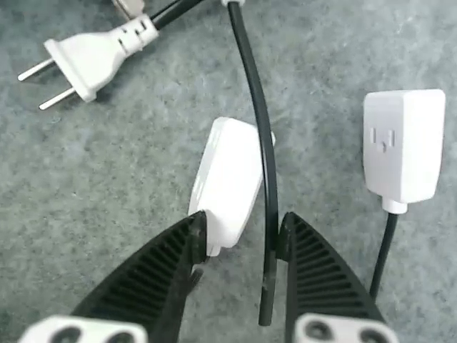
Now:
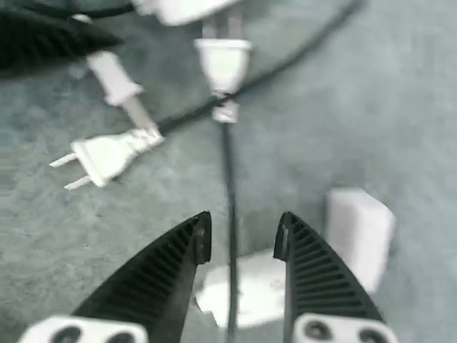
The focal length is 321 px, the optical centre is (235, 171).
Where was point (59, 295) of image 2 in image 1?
[44, 266]
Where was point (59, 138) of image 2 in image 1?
[26, 51]
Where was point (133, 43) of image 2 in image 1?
out of view
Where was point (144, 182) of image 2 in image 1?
[140, 101]
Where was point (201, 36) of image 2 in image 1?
out of view
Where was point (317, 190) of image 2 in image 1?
[349, 97]
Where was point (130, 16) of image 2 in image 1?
out of view
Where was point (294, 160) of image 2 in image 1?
[318, 60]
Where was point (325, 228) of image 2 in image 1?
[365, 143]
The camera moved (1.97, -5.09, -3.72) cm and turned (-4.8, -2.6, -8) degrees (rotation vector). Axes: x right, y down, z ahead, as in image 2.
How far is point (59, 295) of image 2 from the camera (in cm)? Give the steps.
In image 1: (44, 266)
Lens distortion: small
With the camera's turn undone = (44, 266) rotated by (4.8, 2.6, 8) degrees = (57, 210)
Parallax in y = 210 - 295 = -85 px
Pixels from centre = 210 - 171 = 39 px
Depth = (focal length · move down - pixels from centre · move ahead) / parallax = (321 · (-5.09) - 39 · (-3.72)) / (-85) = (-1633.89 - (-145.08)) / (-85) = -1488.81 / (-85) = 17.5 cm
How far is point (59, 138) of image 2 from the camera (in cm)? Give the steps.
In image 1: (26, 51)
Lens distortion: small
With the camera's turn undone = (26, 51) rotated by (4.8, 2.6, 8) degrees = (59, -5)
Parallax in y = -5 - 138 = -143 px
Pixels from centre = -5 - 171 = -176 px
Depth = (focal length · move down - pixels from centre · move ahead) / parallax = (321 · (-5.09) - (-176) · (-3.72)) / (-143) = (-1633.89 - 654.72) / (-143) = -2288.61 / (-143) = 16.0 cm
